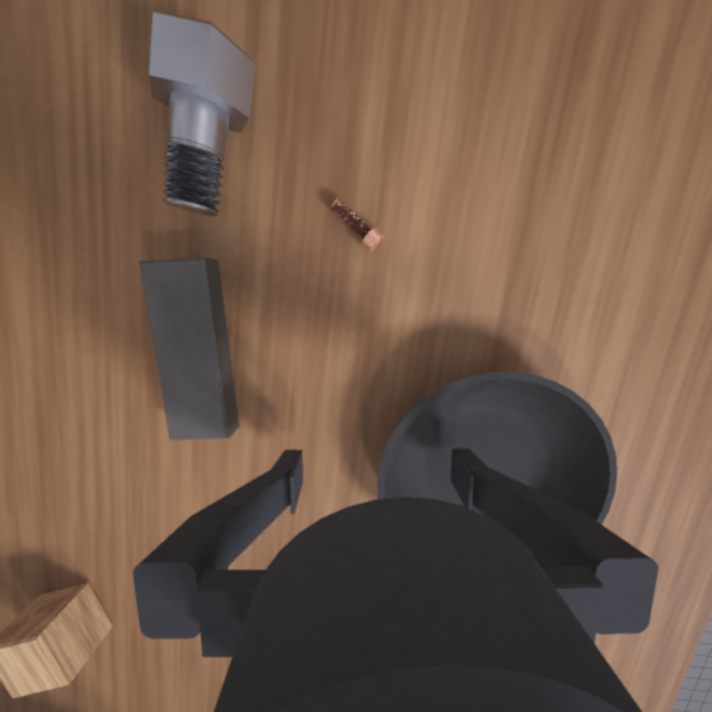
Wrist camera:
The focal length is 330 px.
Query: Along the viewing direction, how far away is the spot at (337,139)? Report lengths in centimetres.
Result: 13.5cm
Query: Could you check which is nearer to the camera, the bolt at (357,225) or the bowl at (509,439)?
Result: The bolt
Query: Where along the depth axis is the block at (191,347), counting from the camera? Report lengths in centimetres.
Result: 13.8cm
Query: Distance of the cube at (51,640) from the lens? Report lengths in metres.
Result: 0.156m
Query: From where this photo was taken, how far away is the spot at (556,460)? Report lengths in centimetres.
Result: 15.4cm
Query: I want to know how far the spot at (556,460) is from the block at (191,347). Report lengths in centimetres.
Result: 17.2cm
